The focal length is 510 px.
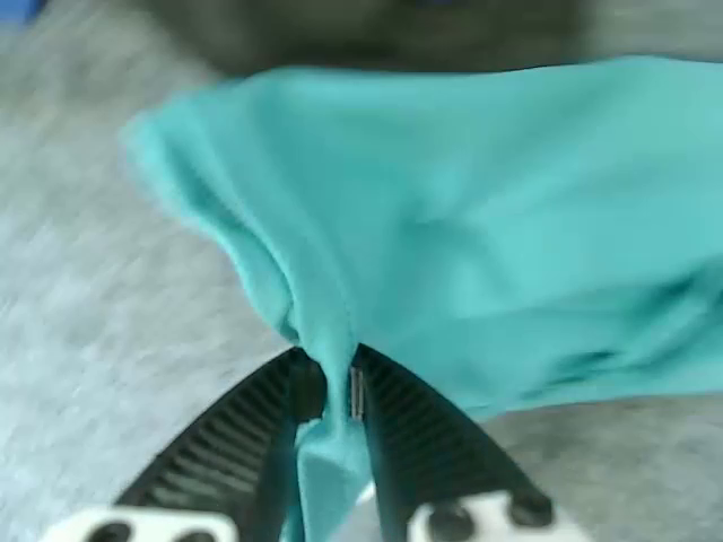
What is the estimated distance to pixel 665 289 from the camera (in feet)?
0.601

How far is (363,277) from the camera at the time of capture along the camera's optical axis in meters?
0.169

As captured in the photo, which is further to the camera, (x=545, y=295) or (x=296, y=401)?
(x=545, y=295)

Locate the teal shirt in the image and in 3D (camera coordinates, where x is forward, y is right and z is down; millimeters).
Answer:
(475, 226), at (176, 42, -14)

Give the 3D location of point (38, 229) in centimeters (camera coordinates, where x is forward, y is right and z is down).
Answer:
(19.8, -12.0, -1.4)

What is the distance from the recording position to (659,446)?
0.249 m

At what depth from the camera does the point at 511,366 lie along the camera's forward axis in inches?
7.29

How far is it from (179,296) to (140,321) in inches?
0.88

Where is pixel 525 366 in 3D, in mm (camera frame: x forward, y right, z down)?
(185, 63, 36)

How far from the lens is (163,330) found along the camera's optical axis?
0.221m

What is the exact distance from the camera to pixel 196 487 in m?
0.084

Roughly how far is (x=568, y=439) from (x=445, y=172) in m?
0.156

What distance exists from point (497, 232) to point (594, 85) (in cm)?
5.5

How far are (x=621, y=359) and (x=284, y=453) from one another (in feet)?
0.456

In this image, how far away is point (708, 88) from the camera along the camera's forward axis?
166mm

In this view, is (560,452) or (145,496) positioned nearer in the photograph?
(145,496)

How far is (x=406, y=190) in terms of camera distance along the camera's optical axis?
0.561 ft

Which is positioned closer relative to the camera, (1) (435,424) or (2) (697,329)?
(1) (435,424)
